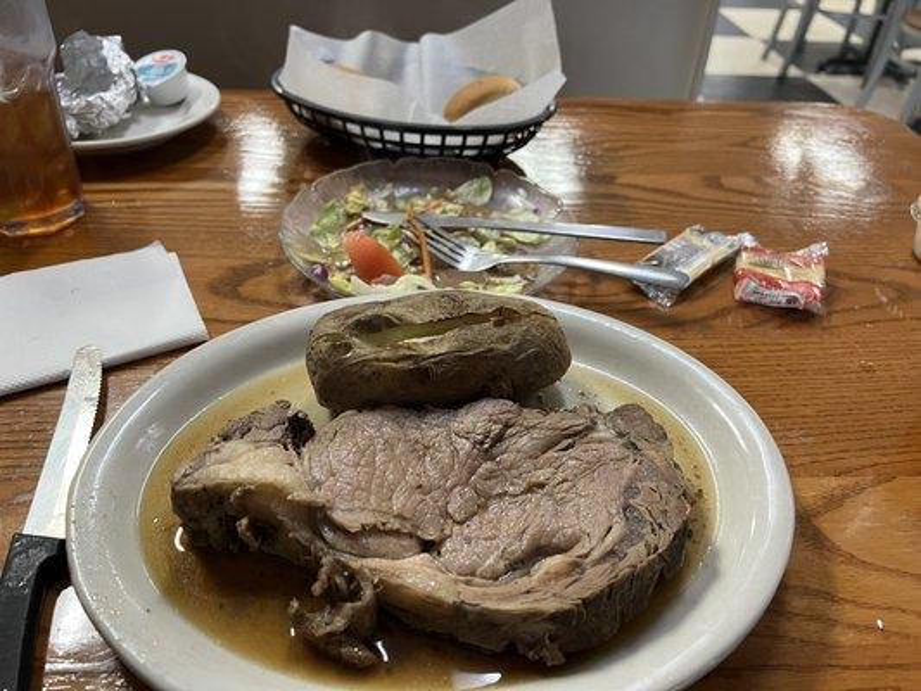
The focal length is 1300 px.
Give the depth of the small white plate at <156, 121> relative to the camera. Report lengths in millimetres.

Maybe 867mm.

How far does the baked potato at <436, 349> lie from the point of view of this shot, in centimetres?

The depth is 58.6cm.

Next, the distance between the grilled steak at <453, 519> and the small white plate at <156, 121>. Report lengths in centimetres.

Around 44.1cm, point to point.

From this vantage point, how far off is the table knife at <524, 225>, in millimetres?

About 754mm from the camera.

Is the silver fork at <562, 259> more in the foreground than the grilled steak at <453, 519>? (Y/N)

N

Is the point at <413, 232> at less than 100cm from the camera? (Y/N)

Y

